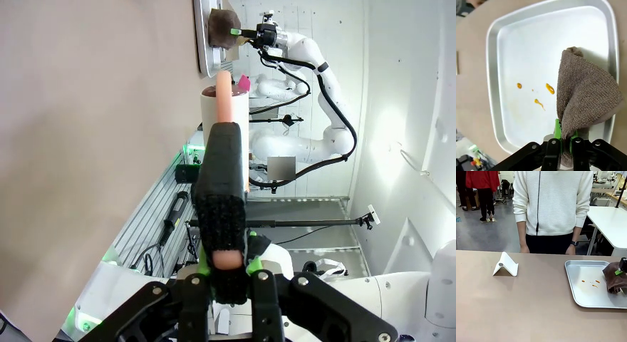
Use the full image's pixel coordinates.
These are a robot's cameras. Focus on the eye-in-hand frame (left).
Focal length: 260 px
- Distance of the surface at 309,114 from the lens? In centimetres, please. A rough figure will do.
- The surface at 309,114 appears at a camera distance of 405 centimetres.
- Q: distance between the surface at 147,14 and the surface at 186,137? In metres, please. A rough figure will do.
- The surface at 147,14 and the surface at 186,137 sit about 0.35 metres from each other.
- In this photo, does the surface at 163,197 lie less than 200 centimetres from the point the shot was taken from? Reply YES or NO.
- YES
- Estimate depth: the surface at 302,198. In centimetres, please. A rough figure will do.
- Along the camera's viewing axis, the surface at 302,198 is 477 centimetres out.
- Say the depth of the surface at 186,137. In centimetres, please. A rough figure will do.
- The camera sees the surface at 186,137 at a depth of 67 centimetres.
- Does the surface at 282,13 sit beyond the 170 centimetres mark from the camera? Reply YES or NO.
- YES
